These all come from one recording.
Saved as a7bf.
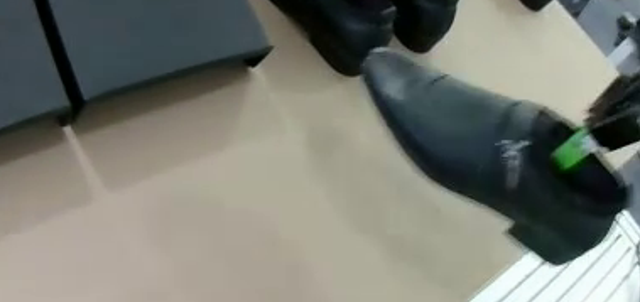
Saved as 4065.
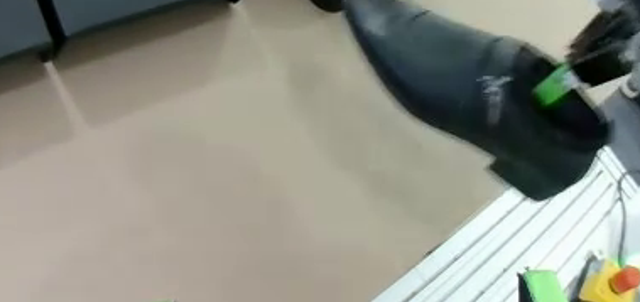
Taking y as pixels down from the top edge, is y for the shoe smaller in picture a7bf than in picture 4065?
no
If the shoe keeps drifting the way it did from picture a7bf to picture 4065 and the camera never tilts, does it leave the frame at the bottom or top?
top
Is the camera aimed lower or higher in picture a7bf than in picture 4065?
higher
